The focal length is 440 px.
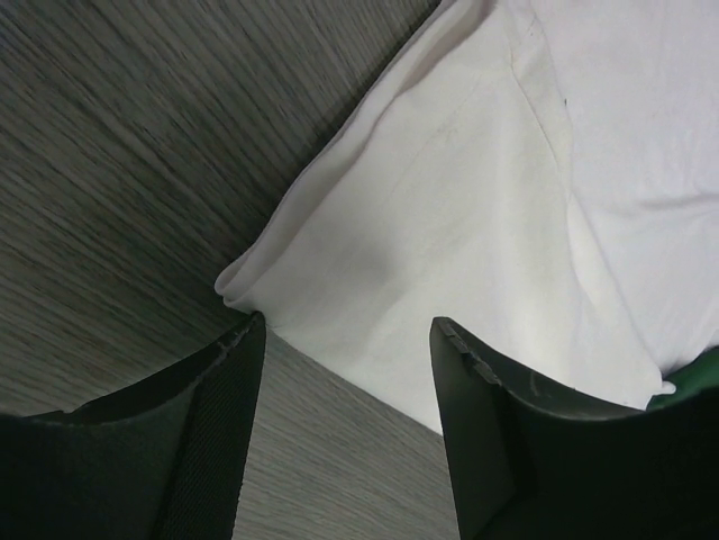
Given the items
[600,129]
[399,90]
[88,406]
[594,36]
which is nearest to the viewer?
[88,406]

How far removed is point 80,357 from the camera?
125mm

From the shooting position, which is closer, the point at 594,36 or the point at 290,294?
the point at 290,294

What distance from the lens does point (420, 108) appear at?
0.499ft

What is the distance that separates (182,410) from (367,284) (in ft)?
0.329

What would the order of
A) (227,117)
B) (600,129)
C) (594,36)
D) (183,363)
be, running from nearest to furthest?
(183,363)
(227,117)
(594,36)
(600,129)

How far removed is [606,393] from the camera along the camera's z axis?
332 mm

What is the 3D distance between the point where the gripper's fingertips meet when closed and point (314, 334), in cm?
2.2

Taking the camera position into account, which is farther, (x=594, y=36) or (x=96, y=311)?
(x=594, y=36)

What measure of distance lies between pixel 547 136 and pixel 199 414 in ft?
0.580

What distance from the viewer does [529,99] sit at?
17.7 cm

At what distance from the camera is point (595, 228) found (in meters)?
0.239

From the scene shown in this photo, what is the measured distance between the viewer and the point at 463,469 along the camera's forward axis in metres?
0.107

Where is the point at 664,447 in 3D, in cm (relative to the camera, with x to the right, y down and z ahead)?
(3.1, 1.8, 4.4)

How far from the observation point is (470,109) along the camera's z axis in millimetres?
163

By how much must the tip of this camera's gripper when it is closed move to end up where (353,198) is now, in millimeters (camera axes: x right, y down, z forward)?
(1, -44, 2)

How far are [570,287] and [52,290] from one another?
237 millimetres

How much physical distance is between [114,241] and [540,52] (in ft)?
0.544

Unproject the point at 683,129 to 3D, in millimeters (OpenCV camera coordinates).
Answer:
(183, -81, 247)

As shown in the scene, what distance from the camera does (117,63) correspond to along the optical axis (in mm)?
104

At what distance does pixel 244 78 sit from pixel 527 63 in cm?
11.2

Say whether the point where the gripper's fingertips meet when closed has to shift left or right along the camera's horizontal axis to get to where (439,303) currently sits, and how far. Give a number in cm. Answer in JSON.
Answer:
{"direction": "right", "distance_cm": 3.8}

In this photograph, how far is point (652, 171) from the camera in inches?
9.70

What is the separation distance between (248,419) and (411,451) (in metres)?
0.130

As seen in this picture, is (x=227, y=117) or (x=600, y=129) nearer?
(x=227, y=117)

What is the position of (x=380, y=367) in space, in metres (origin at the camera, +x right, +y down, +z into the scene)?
(0.008, 0.041, 0.191)

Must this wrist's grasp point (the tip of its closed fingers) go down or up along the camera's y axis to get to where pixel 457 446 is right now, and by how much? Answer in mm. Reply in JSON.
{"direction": "down", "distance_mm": 26}
